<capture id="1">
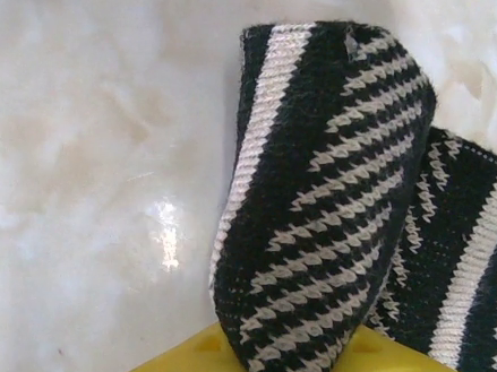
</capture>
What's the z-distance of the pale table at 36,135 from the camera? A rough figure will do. 11 centimeters.
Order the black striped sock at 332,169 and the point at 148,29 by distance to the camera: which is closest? The black striped sock at 332,169.
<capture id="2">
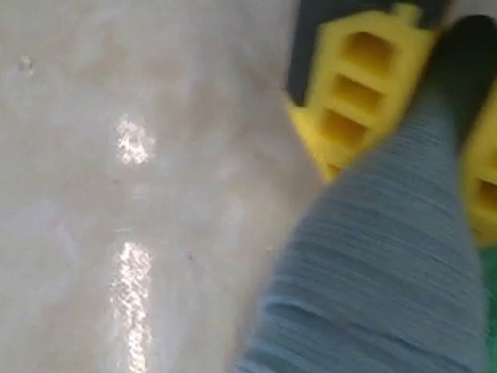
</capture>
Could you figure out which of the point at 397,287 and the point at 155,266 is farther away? The point at 155,266.
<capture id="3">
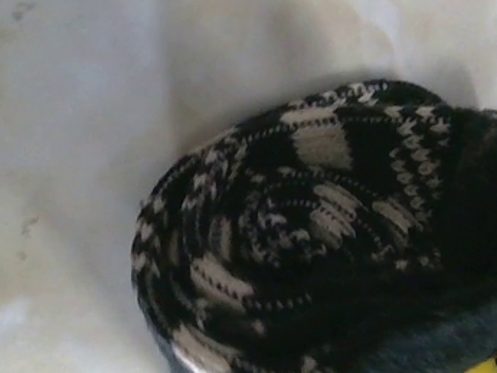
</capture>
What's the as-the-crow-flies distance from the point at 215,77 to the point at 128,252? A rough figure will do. 4 centimeters.
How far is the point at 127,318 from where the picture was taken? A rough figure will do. 12 centimeters.
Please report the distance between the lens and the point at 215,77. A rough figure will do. 10 centimeters.
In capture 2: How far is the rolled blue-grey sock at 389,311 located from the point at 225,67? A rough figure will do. 9 centimeters.
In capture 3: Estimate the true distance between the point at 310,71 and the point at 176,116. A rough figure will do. 3 centimeters.
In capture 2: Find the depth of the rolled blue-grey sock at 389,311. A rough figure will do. 12 centimeters.
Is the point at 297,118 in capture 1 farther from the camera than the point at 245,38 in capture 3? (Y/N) N.
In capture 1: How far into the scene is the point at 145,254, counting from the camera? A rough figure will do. 11 centimeters.
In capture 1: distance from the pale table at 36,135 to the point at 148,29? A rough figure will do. 4 centimeters.
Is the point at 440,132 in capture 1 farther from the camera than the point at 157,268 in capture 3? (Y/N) Y.
